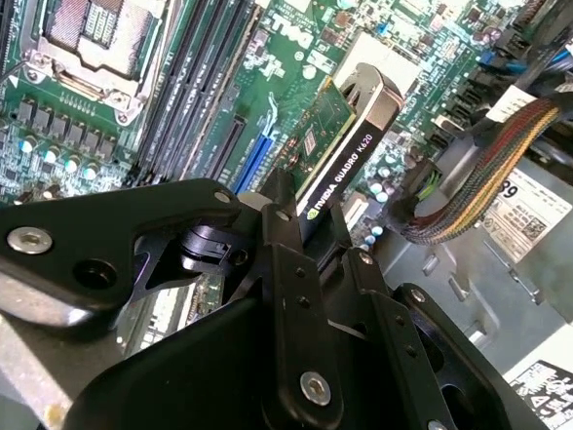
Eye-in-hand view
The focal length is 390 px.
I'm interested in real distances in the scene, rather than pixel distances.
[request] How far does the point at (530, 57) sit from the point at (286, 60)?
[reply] 14.1 cm.
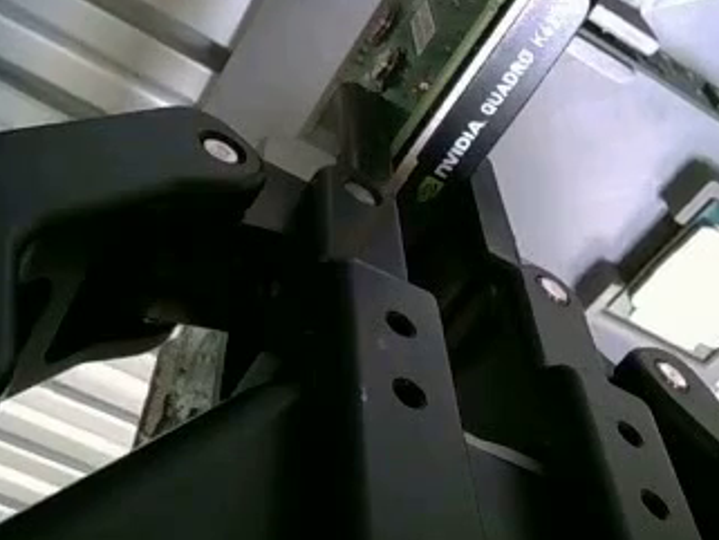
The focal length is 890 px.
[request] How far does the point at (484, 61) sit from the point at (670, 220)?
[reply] 18.6 cm.
